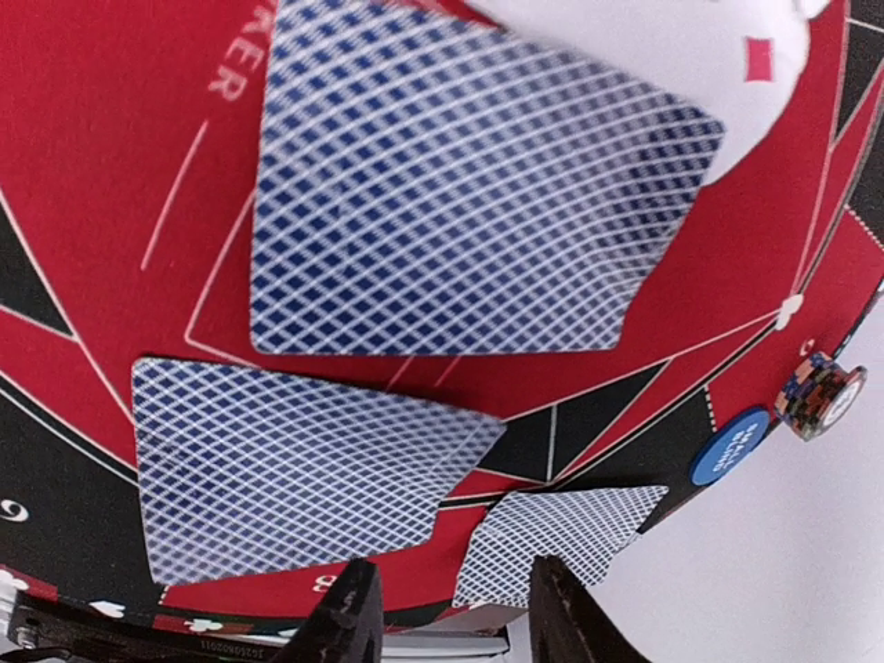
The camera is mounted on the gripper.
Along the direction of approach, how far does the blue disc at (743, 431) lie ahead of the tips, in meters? About 0.086 meters.
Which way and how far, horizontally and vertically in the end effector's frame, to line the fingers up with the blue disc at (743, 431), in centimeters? You'd move 13.3 centimeters right and 2.9 centimeters down.
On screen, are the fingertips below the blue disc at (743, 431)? Yes.
